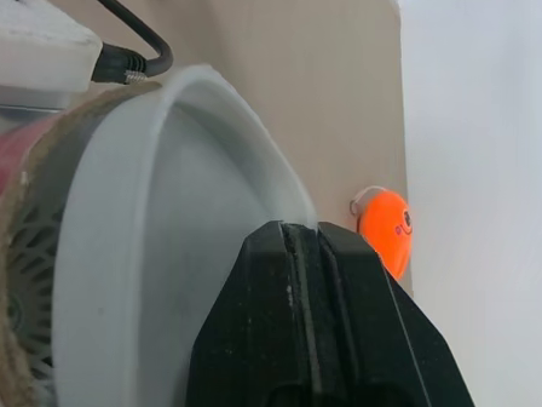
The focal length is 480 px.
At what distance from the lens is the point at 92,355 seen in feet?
0.200

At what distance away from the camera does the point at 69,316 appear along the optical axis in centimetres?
6.2

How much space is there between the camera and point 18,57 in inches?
4.35

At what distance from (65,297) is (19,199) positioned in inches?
0.75

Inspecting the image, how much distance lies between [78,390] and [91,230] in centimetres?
2.1

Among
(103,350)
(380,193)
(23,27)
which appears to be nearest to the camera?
(103,350)

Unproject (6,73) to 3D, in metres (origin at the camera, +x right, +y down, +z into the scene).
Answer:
(-0.063, -0.031, 0.110)

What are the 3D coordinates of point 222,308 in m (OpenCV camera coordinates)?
(-0.007, 0.015, 0.066)

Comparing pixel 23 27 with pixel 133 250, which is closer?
pixel 133 250

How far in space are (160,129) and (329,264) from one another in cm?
3.3

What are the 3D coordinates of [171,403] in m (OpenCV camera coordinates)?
(-0.014, 0.029, 0.068)

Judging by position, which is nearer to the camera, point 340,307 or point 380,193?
point 340,307

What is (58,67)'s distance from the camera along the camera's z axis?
0.393ft

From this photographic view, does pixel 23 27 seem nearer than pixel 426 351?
No

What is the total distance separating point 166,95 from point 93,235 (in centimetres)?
2.5

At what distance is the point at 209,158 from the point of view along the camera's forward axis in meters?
0.101

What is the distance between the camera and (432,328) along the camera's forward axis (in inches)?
2.57

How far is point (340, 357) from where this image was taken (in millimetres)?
62

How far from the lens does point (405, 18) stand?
0.776 metres

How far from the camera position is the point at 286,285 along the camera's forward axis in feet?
0.221

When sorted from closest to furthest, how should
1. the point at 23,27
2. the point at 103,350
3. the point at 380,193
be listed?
the point at 103,350 < the point at 23,27 < the point at 380,193
